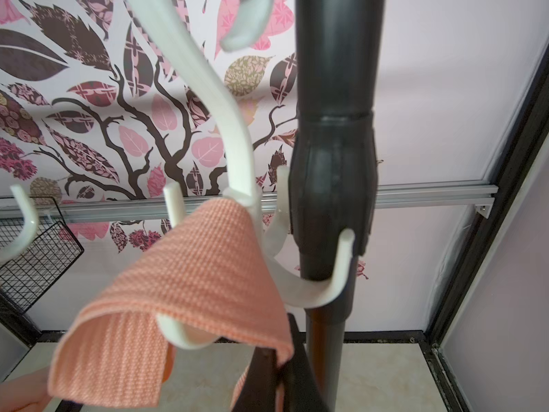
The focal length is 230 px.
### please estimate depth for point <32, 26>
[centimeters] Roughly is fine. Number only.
33

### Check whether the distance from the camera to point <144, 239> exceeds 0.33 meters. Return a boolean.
true

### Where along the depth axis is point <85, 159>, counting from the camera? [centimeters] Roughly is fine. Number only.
45

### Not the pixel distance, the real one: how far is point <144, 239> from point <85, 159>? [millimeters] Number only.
202

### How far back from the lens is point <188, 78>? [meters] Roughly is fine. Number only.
0.06

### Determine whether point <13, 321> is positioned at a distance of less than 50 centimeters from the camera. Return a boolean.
false

